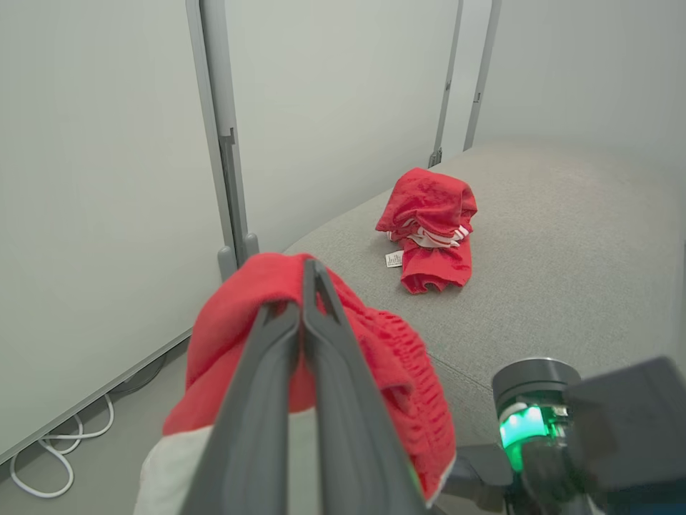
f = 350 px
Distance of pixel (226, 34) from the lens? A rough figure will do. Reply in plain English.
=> Roughly 61 cm.
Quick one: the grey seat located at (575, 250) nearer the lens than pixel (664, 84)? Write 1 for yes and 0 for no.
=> 1
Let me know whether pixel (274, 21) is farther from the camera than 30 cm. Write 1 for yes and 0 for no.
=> 1
